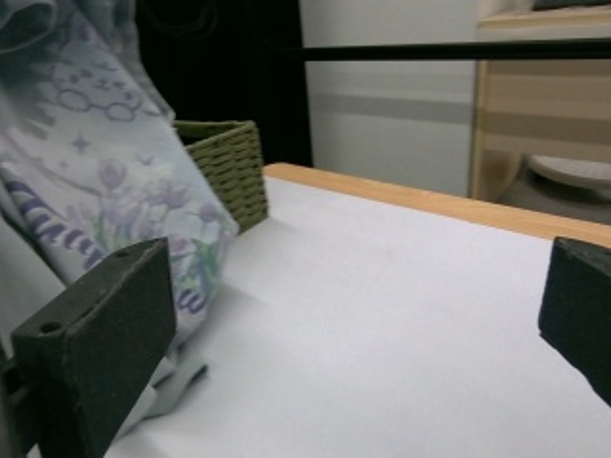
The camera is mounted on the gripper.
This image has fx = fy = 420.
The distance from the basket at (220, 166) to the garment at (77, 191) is 175 mm.
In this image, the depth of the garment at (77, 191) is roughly 291 mm.
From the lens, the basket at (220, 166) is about 447 mm away.
